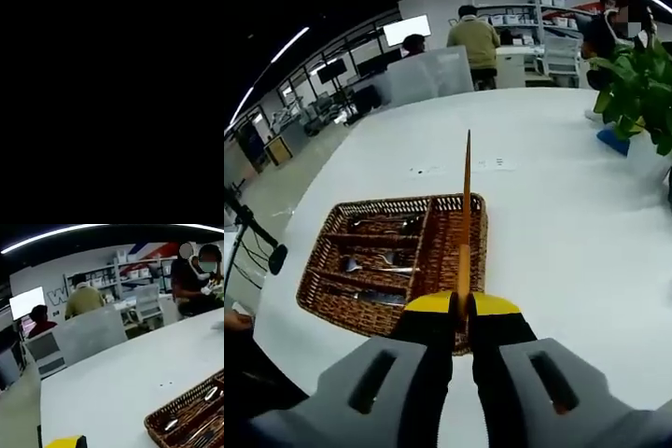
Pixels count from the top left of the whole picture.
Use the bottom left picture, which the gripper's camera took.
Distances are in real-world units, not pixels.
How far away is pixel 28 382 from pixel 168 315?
308.2 centimetres

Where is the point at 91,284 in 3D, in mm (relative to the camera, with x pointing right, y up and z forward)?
(-720, 1535, 5136)

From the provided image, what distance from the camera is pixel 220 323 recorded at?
37.17 inches

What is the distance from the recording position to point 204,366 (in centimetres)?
59.7

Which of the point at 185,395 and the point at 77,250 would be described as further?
the point at 77,250

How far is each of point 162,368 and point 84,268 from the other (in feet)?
16.227

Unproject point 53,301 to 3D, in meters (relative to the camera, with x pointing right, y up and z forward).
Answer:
(-1.814, 1.037, 5.006)

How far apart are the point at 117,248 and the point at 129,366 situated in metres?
5.141

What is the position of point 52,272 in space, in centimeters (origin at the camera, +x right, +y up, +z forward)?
(-190.5, 186.7, 481.6)

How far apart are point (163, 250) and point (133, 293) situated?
1.812 m

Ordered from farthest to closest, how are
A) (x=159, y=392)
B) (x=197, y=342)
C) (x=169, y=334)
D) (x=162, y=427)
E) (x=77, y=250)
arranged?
(x=77, y=250)
(x=169, y=334)
(x=197, y=342)
(x=159, y=392)
(x=162, y=427)

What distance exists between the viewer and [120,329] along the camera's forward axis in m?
1.210

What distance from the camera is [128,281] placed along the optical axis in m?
5.261

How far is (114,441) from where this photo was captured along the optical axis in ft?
1.344

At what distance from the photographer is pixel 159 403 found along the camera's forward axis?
0.491 meters

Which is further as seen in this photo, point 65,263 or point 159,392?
point 65,263

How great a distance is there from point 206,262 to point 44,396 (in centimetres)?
165.4

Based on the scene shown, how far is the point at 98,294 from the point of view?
2332mm

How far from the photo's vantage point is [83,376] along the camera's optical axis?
860 millimetres

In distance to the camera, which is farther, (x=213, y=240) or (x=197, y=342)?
(x=213, y=240)

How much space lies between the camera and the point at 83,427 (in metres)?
0.504

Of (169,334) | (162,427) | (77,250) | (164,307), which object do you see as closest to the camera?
(162,427)

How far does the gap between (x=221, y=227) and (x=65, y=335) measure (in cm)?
529.1
